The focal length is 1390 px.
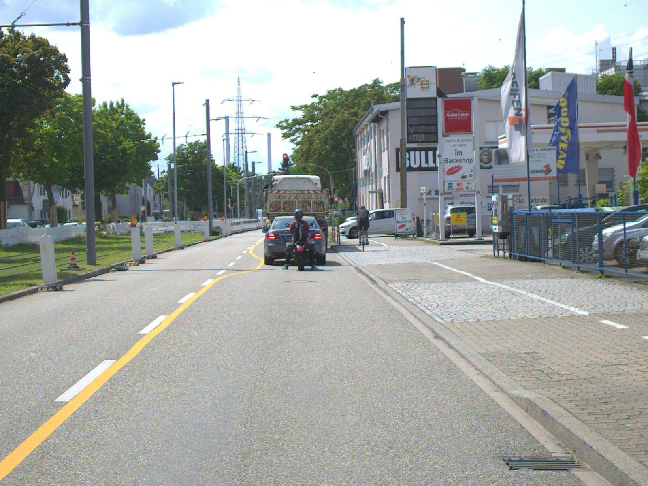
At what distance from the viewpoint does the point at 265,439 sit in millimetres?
9543

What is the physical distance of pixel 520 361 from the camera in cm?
1402

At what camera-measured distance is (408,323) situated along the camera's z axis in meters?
18.9

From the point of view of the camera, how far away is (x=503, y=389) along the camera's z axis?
1230 centimetres

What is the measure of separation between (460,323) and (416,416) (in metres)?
7.82

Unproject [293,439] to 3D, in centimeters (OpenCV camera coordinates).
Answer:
(-21, 133, 947)

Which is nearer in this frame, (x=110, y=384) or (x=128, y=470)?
(x=128, y=470)

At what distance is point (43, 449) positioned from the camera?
8.99m

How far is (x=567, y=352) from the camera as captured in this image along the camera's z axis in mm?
14481

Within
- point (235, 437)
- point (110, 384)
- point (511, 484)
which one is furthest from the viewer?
point (110, 384)

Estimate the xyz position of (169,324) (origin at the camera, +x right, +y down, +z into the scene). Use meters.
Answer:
(-2.03, 1.06, 18.25)

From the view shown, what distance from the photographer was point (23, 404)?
11.0 meters

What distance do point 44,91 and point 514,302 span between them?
55730 millimetres

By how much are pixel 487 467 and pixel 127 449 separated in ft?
7.62

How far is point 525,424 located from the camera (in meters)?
10.3

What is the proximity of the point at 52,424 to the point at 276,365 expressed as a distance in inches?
168

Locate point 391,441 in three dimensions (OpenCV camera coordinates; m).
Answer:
(0.46, 1.33, 9.40)

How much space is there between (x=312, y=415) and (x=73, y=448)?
7.00ft

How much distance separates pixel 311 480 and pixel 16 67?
66.1 m

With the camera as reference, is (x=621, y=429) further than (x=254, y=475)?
Yes

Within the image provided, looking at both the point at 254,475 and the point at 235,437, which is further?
the point at 235,437

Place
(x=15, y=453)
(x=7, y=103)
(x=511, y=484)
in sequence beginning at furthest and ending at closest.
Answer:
(x=7, y=103)
(x=15, y=453)
(x=511, y=484)

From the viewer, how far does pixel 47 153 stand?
7939 cm
